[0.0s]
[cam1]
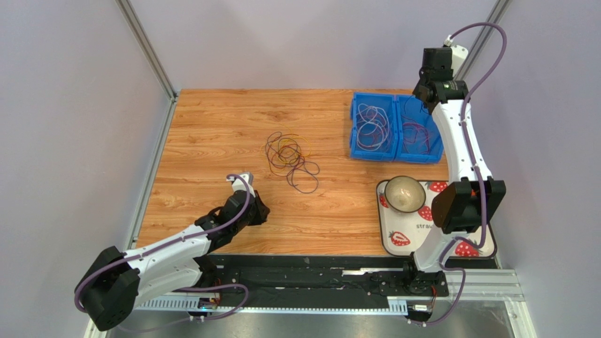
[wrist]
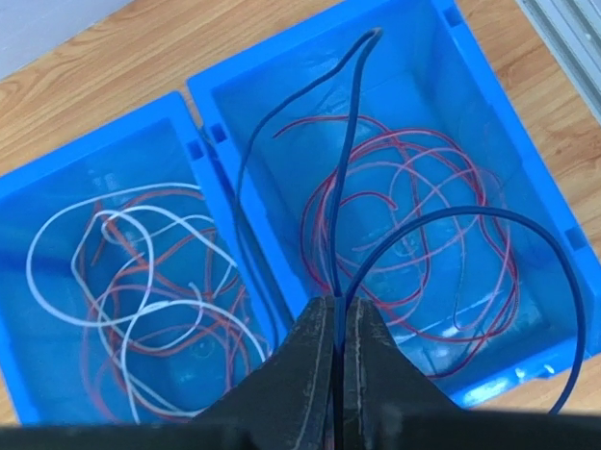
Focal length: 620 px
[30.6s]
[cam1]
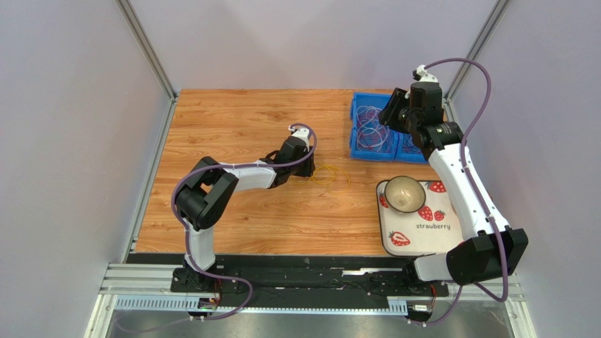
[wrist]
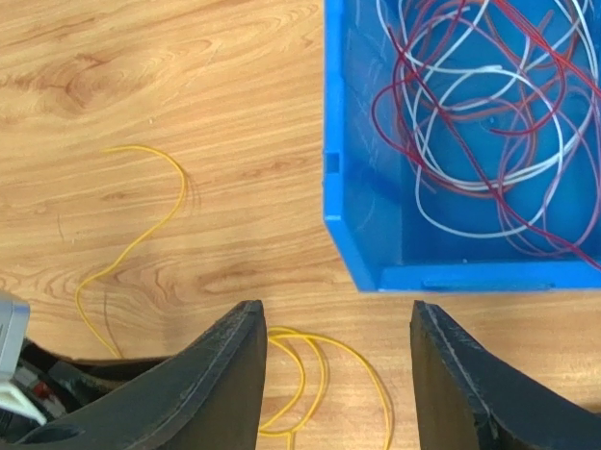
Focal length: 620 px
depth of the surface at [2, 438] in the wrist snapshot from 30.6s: 0.367 meters
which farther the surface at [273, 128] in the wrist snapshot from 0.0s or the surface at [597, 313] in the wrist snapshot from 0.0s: The surface at [273, 128] in the wrist snapshot from 0.0s
